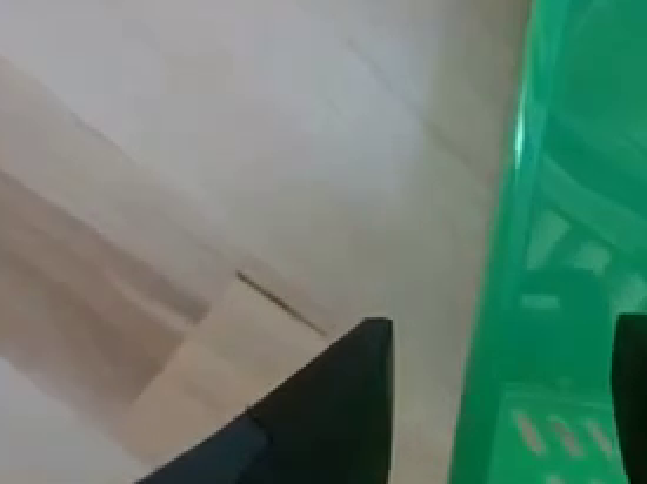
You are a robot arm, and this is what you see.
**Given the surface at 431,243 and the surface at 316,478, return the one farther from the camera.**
surface at 431,243

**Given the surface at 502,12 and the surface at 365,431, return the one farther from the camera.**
surface at 502,12

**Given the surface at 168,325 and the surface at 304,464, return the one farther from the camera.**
surface at 168,325

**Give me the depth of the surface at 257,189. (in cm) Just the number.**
15.6

